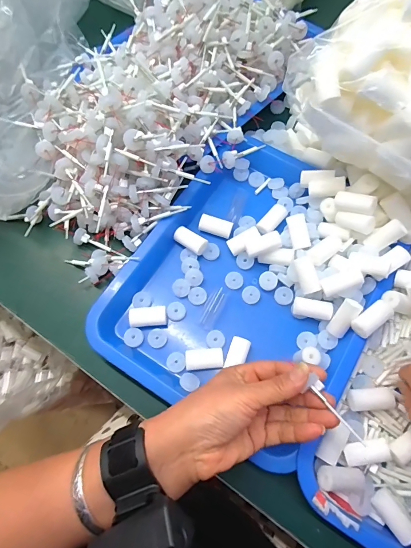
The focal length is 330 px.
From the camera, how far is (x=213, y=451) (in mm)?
255

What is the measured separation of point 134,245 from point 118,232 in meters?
0.024

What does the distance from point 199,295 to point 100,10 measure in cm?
53.4

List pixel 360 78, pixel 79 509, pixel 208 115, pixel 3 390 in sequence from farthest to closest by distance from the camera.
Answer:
pixel 3 390, pixel 208 115, pixel 360 78, pixel 79 509

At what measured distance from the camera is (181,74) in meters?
0.410

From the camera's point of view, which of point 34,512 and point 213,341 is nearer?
point 34,512

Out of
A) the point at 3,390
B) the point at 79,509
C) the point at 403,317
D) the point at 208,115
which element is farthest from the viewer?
the point at 3,390

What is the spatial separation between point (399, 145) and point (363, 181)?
63 millimetres

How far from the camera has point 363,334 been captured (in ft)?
1.099

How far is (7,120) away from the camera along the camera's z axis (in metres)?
0.416

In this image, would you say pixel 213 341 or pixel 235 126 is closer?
pixel 213 341

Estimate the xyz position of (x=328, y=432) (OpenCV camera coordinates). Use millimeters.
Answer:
(117, 152, 319)

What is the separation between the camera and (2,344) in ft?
2.324

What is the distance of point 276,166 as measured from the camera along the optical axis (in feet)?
1.456

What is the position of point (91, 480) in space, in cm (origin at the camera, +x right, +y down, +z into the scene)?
(-8.4, 15.1, 24.4)

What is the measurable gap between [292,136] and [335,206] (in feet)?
0.426

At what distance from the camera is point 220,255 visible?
412mm

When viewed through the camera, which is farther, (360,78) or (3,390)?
(3,390)

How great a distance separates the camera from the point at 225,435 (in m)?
0.252

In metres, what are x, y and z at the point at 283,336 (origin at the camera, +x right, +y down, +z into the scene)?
(0.089, 0.071, 0.378)

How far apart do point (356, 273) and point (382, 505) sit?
0.719 feet

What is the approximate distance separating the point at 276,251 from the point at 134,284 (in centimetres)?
17.2

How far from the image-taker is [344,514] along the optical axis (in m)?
0.292
